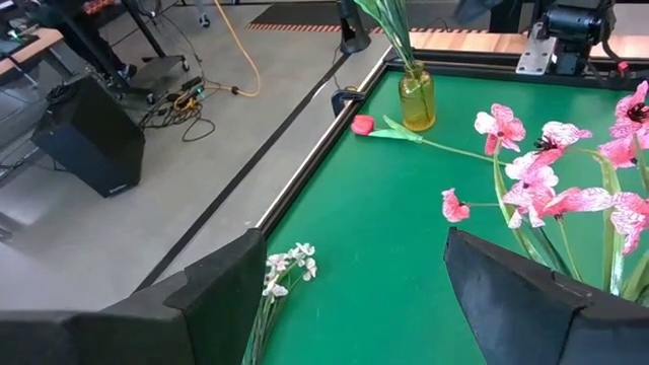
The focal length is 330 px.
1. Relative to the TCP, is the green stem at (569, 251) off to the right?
Yes.
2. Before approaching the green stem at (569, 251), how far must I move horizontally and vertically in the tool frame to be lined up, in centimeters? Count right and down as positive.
[30.3, 16.9]
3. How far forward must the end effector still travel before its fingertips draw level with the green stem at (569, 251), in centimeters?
27.2
